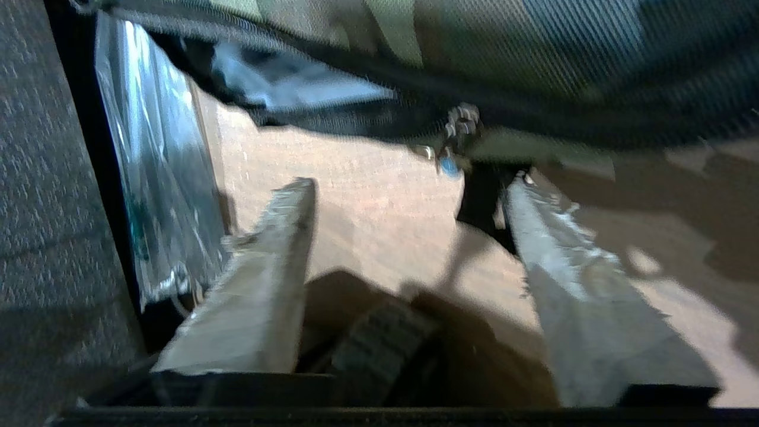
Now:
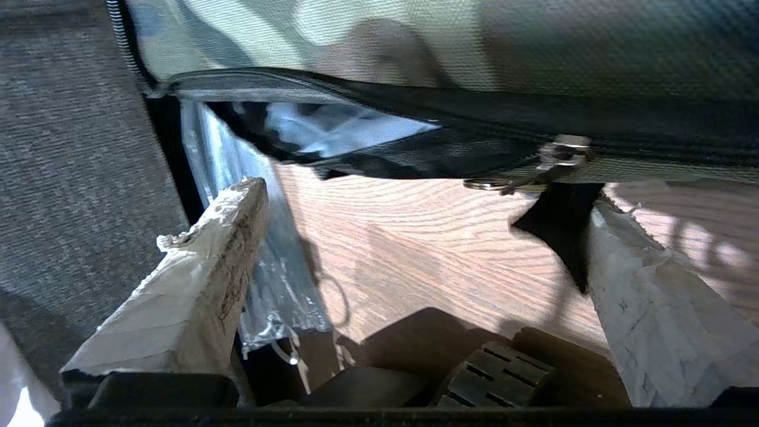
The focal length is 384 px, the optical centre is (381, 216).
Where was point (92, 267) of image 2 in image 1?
out of view
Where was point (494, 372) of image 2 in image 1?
[390, 322]
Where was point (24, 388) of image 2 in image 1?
out of view
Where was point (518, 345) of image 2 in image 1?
[414, 304]
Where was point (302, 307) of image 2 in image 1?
[212, 261]
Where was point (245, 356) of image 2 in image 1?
[143, 309]
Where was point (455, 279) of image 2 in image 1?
[367, 242]
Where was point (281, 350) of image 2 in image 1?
[182, 306]
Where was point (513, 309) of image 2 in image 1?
[414, 273]
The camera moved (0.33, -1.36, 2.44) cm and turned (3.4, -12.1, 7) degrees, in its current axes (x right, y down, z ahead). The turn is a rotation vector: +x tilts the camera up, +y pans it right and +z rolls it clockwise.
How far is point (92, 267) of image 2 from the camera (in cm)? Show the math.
Same point in image 1: out of view, so can't triangulate
Estimated depth ~ 47.0 cm
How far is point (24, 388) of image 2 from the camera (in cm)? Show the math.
Same point in image 1: out of view, so can't triangulate
Estimated depth ~ 42.2 cm
